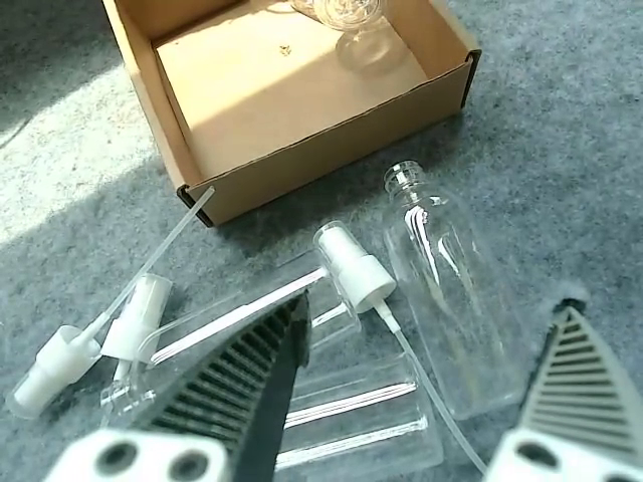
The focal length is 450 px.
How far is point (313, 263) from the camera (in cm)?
22.4
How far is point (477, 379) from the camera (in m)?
0.19
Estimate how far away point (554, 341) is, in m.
0.10
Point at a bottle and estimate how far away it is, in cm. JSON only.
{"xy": [445, 273], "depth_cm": 21.3}
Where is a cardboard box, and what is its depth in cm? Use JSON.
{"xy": [262, 99], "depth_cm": 26.6}
